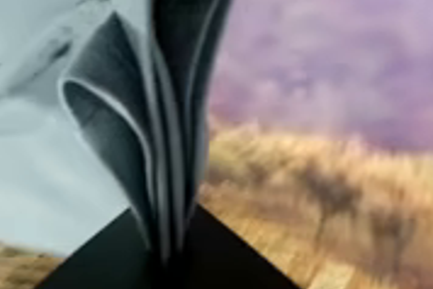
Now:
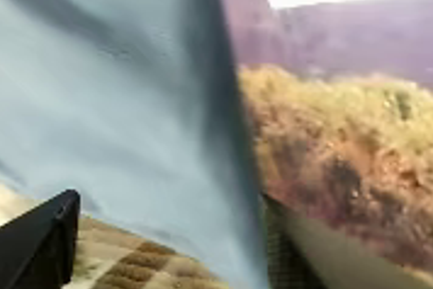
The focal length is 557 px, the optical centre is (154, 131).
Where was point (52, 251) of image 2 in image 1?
on the gripper
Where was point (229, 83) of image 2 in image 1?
moved
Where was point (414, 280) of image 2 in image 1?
on the gripper
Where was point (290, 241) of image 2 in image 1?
on the gripper
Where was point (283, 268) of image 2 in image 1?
on the gripper
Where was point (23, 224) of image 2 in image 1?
on the gripper
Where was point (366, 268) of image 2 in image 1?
on the gripper
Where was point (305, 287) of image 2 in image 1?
on the gripper
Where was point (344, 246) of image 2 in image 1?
on the gripper
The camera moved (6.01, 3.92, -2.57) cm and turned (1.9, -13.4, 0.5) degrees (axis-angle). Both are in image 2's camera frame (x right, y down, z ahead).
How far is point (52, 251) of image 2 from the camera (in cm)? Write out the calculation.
Match in image 1: it moves with the camera, so can't triangulate
Depth by eye ~ 14.1 cm
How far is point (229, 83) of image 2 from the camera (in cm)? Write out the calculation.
Match in image 1: it moved, so can't triangulate
Depth by eye ~ 25.8 cm
